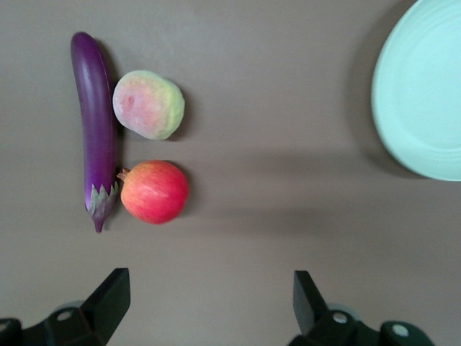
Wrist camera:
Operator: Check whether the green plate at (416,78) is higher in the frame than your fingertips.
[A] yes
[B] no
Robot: [A]
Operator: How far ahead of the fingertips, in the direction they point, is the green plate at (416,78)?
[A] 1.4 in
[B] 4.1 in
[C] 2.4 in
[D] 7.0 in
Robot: [D]
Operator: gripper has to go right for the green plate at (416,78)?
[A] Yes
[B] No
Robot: [A]
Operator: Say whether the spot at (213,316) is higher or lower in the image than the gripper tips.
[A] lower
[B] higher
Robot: [A]
